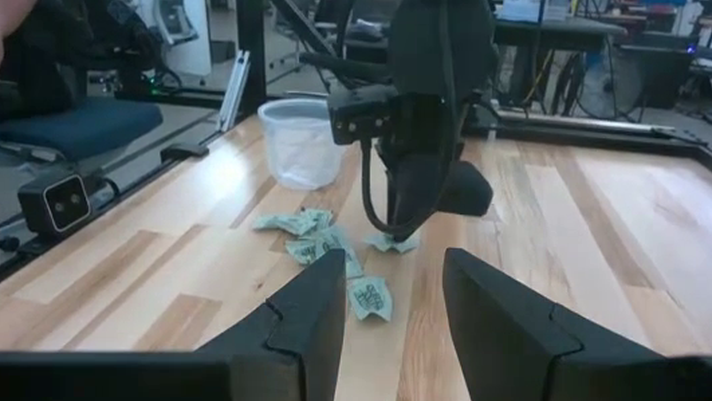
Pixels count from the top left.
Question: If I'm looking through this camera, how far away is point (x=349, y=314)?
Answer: 324 millimetres

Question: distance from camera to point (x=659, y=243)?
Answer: 435 millimetres

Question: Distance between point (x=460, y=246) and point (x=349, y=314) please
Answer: 144 millimetres

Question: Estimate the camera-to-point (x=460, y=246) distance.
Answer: 414 millimetres

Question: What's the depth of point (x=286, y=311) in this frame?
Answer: 71 millimetres

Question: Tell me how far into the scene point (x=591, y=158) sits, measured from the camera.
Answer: 640 millimetres

